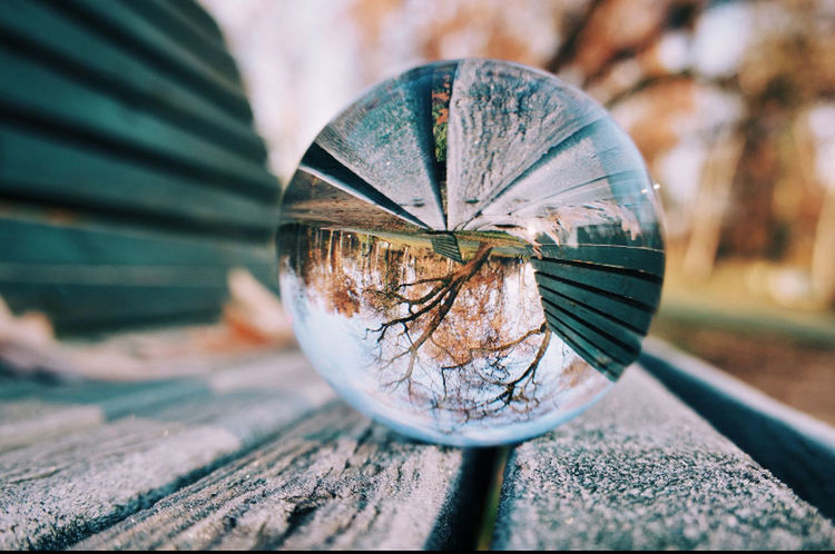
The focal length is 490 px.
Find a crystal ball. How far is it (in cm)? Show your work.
Pixel: (470, 254)
Edge pixels: (323, 374), (617, 127)
Apparent size = √((617 − 323)² + (374 − 127)²) = 384 px
Actual size ≈ 8.1 cm
Distance = focal length × actual size ÷ apparent size = 490 × 8.1 ÷ 384 = 10.3 cm
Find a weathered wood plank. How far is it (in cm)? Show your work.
Pixel: (307, 493)
Edge pixels: (80, 543), (461, 466)
Apparent size = √((461 − 80)² + (543 − 466)²) = 389 px
Actual size ≈ 7.3 cm
Distance = focal length × actual size ÷ apparent size = 490 × 7.3 ÷ 389 = 9.2 cm
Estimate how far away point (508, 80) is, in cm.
10.9
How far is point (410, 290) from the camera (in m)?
0.100
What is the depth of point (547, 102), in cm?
10.7
